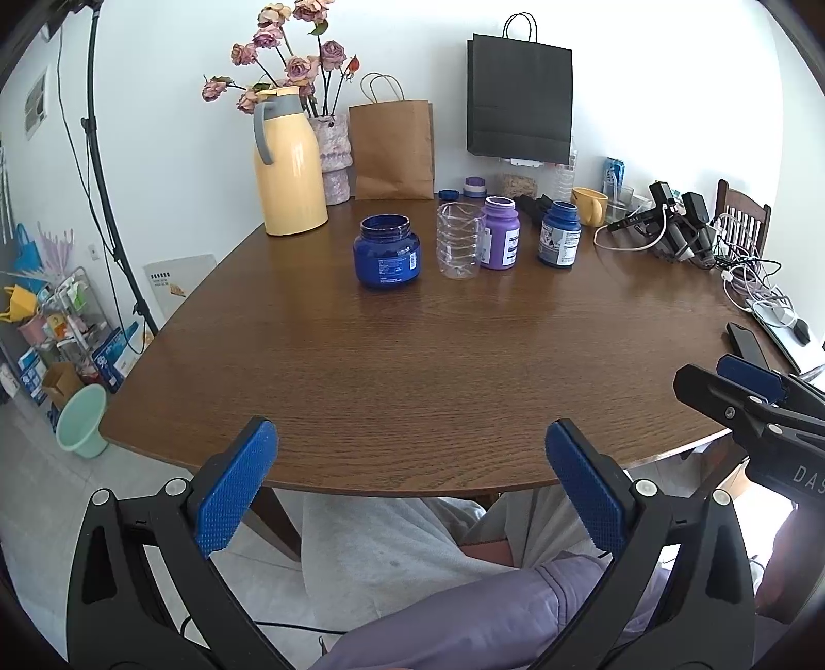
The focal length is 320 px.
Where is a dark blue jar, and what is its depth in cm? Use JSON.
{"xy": [385, 250], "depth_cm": 37.8}
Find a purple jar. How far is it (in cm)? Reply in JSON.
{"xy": [499, 236], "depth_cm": 41.7}
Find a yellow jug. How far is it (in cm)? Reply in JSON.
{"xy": [287, 156], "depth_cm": 50.4}
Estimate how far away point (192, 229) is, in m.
0.880
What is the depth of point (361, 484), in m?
0.209
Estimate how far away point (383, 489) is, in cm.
20.6
